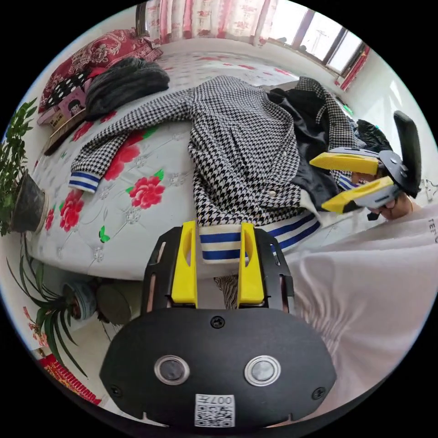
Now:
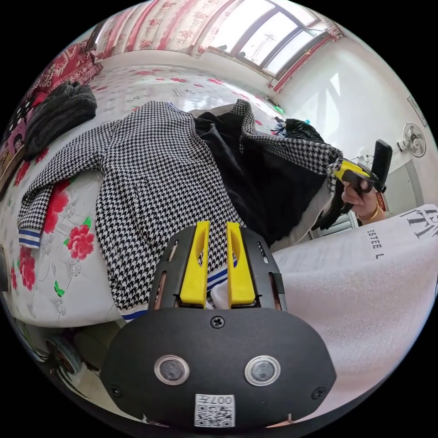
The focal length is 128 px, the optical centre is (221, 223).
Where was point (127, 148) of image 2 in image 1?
[214, 101]
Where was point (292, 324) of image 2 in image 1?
on the gripper
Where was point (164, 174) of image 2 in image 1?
[253, 125]
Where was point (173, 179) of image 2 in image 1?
[262, 130]
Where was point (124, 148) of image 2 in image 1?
[212, 101]
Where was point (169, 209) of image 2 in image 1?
[262, 153]
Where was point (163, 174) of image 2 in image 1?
[252, 125]
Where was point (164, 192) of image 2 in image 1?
[256, 139]
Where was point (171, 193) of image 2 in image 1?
[262, 141]
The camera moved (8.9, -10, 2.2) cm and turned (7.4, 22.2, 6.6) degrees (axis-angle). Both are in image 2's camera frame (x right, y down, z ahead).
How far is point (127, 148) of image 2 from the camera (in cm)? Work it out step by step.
Match in image 1: (214, 101)
Lens distortion: too large to triangulate
Depth by eye: about 25.7 cm
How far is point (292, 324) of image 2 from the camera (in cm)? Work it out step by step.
Match in image 1: it moves with the camera, so can't triangulate
Depth by eye: about 4.3 cm
